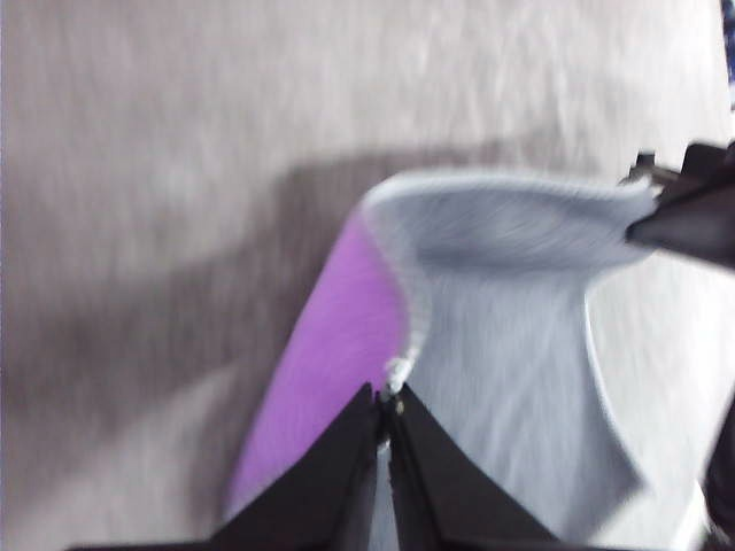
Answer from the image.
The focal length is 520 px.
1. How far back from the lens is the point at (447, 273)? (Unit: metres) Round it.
I'd estimate 0.22 m.
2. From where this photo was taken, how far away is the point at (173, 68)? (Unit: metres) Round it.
It's 0.14 m away.
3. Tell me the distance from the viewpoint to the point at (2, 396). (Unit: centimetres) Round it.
Looks like 11 cm.
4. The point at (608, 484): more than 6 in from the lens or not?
Yes.
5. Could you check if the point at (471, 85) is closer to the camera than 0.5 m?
Yes.
